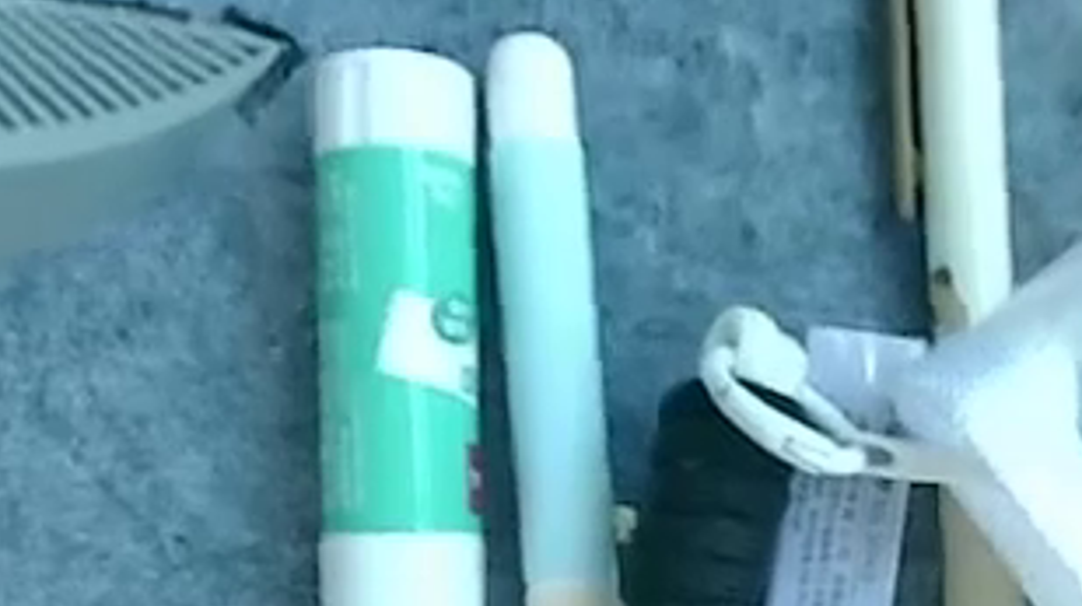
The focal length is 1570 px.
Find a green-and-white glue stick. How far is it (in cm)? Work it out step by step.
Position in the image: (400, 303)
Opposite edges: (322, 380), (472, 379)
Size in the image = √((472 - 322)² + (380 - 379)²) = 150 px
Real size ≈ 1.8 cm
Depth = focal length · real size / size in the image = 1570 · 1.8 / 150 = 18.8 cm
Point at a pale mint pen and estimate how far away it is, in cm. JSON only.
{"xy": [541, 176], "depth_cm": 19.9}
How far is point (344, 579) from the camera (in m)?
0.19
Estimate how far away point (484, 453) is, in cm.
20.6
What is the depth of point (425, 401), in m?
0.19
